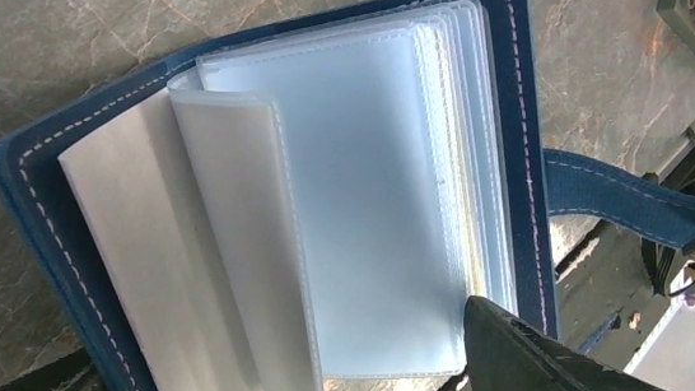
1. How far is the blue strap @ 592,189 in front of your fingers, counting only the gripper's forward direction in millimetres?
The blue strap @ 592,189 is 8 millimeters ahead.
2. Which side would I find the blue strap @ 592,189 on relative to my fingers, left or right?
right
